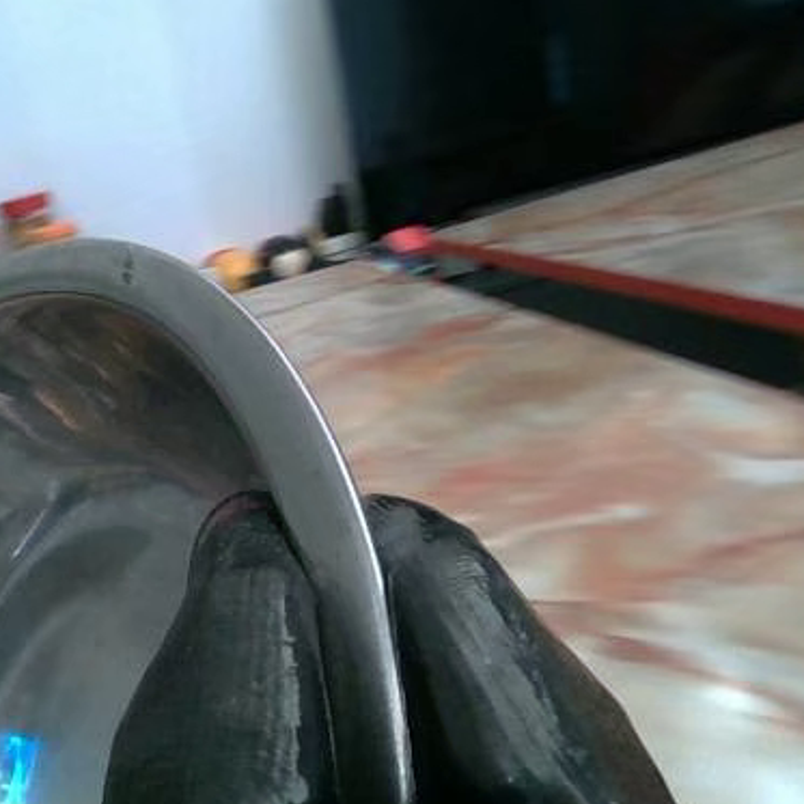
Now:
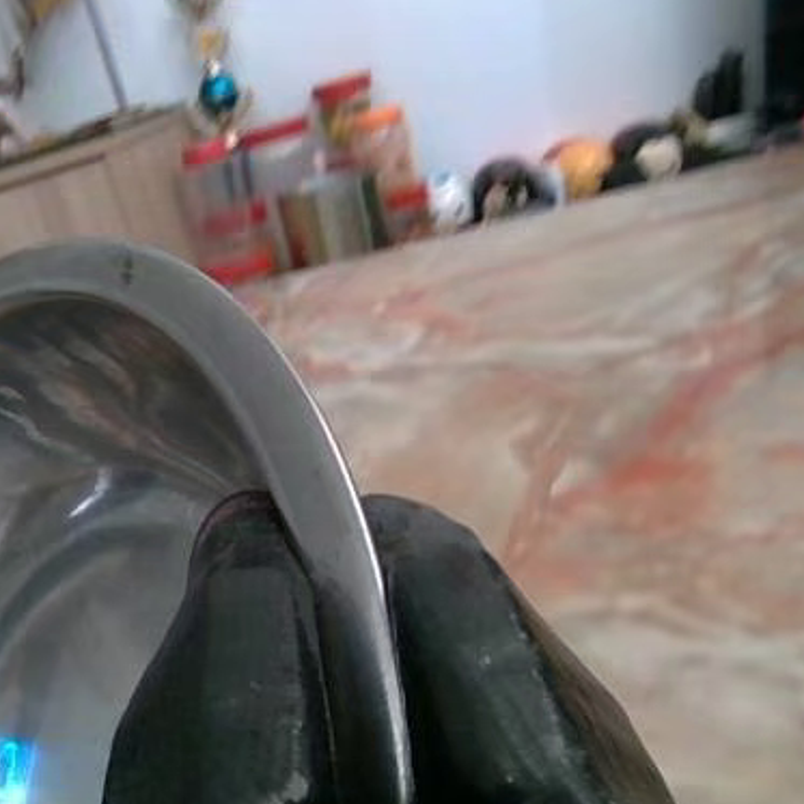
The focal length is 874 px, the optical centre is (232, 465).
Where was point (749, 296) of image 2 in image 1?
hidden
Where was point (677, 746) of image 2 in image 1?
hidden
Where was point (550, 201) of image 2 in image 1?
hidden
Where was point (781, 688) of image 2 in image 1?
hidden
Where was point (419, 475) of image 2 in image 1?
out of view
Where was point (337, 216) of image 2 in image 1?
hidden
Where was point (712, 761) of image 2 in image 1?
hidden
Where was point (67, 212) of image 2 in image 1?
out of view
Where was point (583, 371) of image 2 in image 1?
hidden
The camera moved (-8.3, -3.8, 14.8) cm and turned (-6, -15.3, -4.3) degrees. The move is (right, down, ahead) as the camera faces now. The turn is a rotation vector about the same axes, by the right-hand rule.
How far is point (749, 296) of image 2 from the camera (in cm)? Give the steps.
Same point in image 1: hidden, so can't triangulate
Depth by eye ~ 49.3 cm
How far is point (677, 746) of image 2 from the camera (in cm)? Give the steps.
Same point in image 1: hidden, so can't triangulate
Depth by eye ~ 22.8 cm
